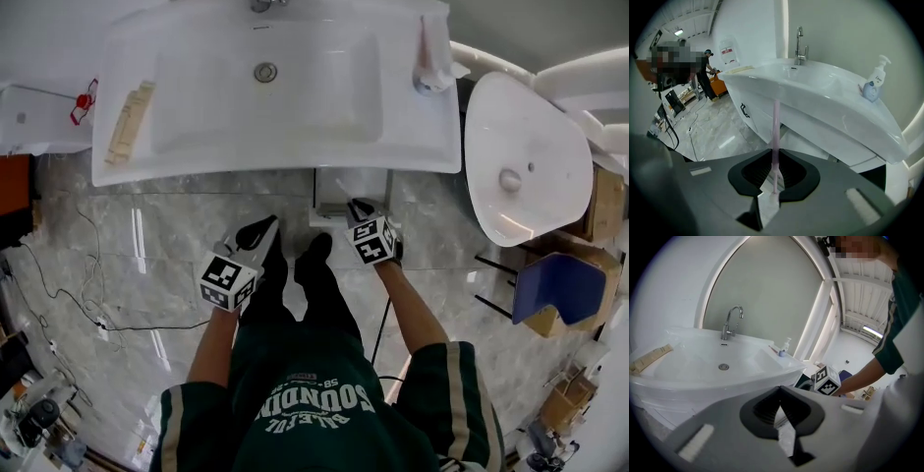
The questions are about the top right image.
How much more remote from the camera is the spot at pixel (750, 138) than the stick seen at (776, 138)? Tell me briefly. Approximately 73.6 centimetres.
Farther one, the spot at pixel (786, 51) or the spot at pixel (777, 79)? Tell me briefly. The spot at pixel (786, 51).
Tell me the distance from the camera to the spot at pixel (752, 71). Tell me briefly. Close to 47.4 centimetres.
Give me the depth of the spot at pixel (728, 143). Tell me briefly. The camera is 79.6 centimetres from the spot at pixel (728, 143).
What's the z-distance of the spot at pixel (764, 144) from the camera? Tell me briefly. About 78.3 centimetres from the camera.
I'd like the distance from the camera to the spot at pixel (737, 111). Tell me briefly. 121.8 centimetres, roughly.
